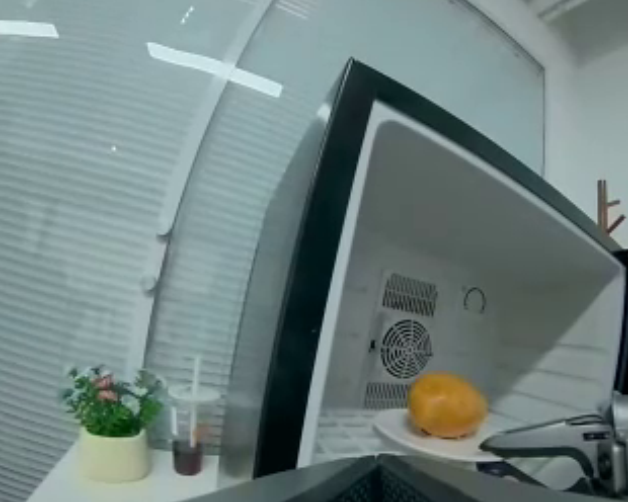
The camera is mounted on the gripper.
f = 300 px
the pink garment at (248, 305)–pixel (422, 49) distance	Not in view
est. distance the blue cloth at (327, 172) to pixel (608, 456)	Not in view
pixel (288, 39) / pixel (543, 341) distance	33.5 inches
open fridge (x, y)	(515, 254)
